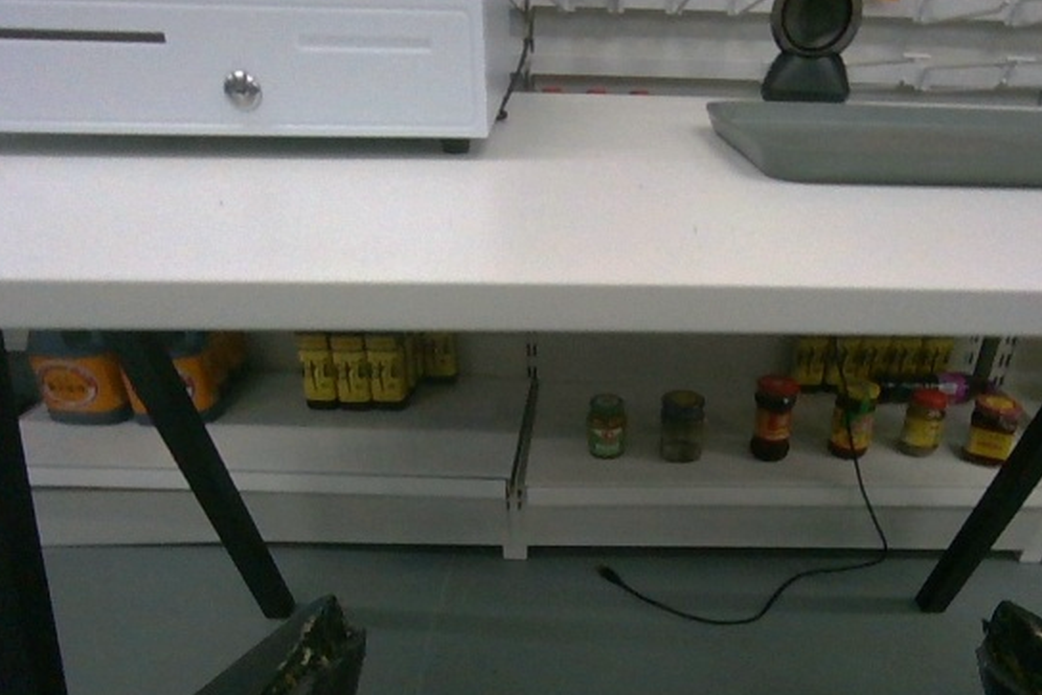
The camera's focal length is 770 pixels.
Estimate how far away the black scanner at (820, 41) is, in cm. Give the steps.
Actual size: about 8.0 cm
Edges: (773, 35), (849, 45)
Size in pixels = sqrt((849 - 773)^2 + (45 - 35)^2) = 77 px
Distance = focal length * actual size / size in pixels = 770 * 8.0 / 77 = 80.0 cm
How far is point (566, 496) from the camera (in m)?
1.226
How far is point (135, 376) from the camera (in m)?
0.815
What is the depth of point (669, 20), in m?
1.228
